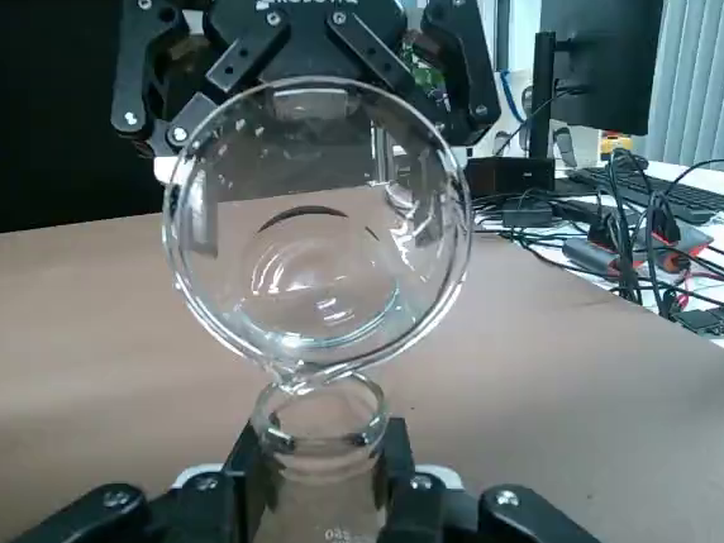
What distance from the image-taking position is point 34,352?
1.761 ft

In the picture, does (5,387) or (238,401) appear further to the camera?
(5,387)

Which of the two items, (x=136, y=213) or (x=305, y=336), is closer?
(x=305, y=336)

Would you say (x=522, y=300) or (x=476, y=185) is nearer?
(x=522, y=300)

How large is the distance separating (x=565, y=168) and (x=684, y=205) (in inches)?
19.65

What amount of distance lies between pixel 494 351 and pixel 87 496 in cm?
41.8

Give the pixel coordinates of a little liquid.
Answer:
(317, 299)

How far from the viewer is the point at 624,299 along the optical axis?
1.834ft

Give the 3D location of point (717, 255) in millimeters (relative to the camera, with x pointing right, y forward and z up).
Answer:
(463, 640, 21)

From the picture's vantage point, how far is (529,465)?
0.331 metres

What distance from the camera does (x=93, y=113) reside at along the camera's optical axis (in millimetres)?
1088

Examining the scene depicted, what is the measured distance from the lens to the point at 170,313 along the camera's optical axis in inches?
24.26

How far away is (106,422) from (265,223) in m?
0.333

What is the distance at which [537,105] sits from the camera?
1084 mm

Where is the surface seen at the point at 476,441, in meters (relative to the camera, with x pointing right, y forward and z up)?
(0.083, 0.357, -0.124)

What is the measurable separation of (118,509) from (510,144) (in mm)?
1365

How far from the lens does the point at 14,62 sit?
102.2cm

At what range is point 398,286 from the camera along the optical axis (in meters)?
0.167
